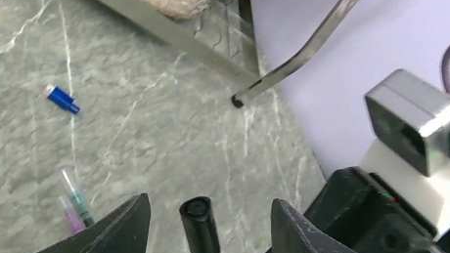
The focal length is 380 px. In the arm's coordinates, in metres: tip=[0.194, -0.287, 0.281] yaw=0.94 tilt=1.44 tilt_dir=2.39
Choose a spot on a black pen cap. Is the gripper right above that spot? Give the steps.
Black pen cap: at (198, 216)
Going straight down, the gripper lands at: (210, 206)
Offset right in the picture: about -0.008 m
Offset up in the picture: about -0.007 m
Picture right, in the arm's axes = (cos(yaw), sin(yaw)) = (cos(0.94), sin(0.94)) = (0.590, 0.808)
Picture up, in the arm's axes = (-sin(yaw), cos(yaw)) = (-0.808, 0.590)
Move = offset right * picture right + offset up * picture up = -0.008 * (0.590, 0.808) + (-0.007) * (-0.808, 0.590) = (0.001, -0.011) m
New position = tip + move = (0.194, -0.287) + (0.001, -0.011) = (0.195, -0.298) m
Distance to move = sqrt(0.001^2 + (-0.011)^2) = 0.011 m
Lined up (within 0.02 m)? 0.011 < 0.02, so yes
